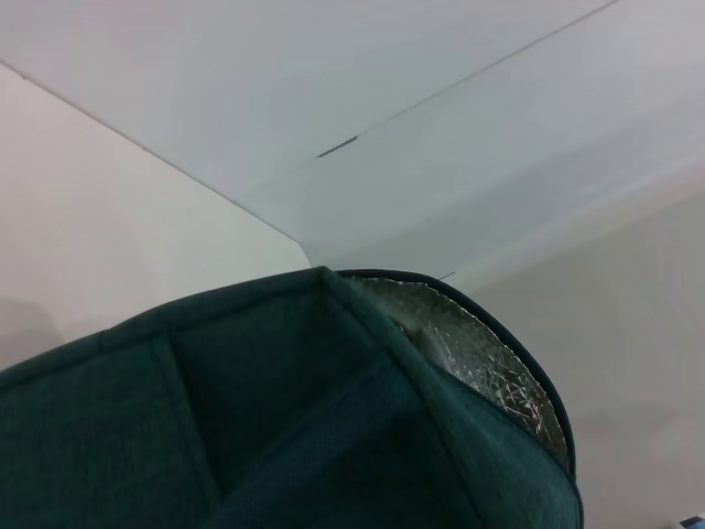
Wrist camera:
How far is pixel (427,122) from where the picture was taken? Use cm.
Pixel (427,122) sits about 67 cm away.

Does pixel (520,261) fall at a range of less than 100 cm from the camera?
no

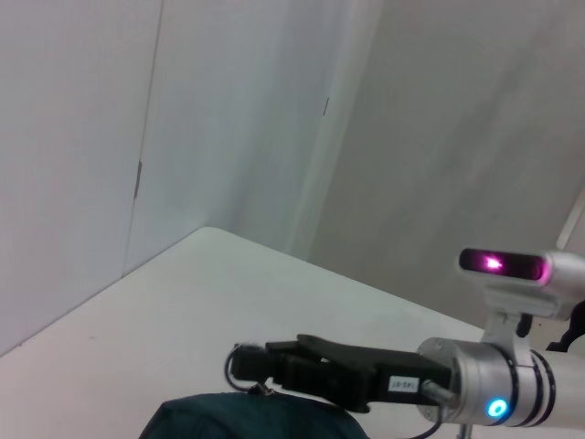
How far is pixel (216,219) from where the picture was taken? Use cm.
Pixel (216,219) sits about 85 cm away.

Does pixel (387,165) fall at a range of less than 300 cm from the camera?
yes

